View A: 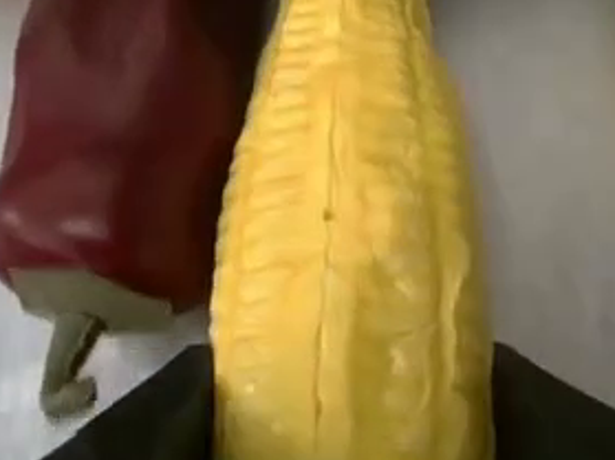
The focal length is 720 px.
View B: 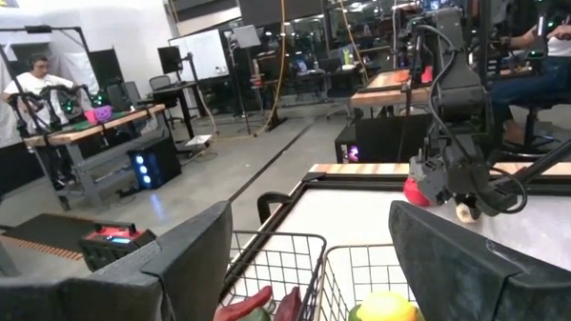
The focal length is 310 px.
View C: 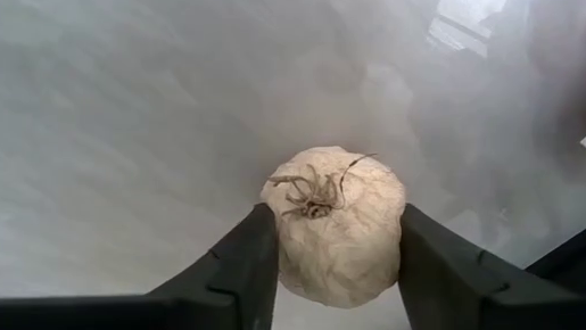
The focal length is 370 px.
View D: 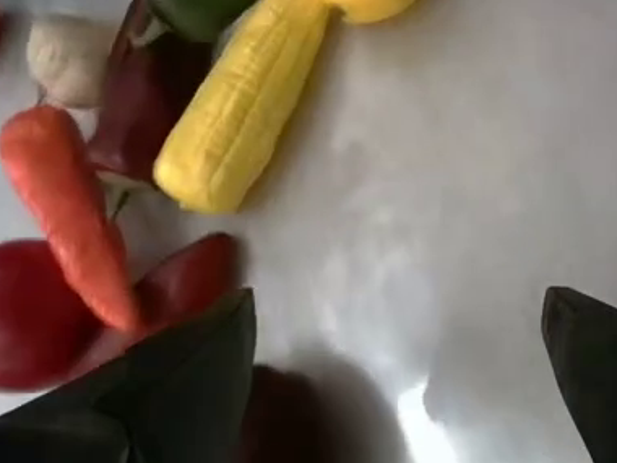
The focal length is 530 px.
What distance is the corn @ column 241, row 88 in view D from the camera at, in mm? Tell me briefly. 210 millimeters.
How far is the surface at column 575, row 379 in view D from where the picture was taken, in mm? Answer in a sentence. That's 90 millimeters.
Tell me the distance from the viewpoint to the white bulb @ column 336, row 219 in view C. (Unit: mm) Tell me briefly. Roughly 91 millimeters.
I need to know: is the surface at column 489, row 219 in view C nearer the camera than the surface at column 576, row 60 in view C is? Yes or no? No
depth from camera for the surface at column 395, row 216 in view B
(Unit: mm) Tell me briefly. Estimated at 103 millimeters.
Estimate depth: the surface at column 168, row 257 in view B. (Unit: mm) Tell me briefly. Estimated at 65 millimeters.
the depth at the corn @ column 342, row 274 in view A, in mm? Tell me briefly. 89 millimeters, roughly.
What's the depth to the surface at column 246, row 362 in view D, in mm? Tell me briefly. 99 millimeters from the camera.
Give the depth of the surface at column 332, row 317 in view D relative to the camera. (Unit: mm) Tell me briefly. Approximately 218 millimeters.
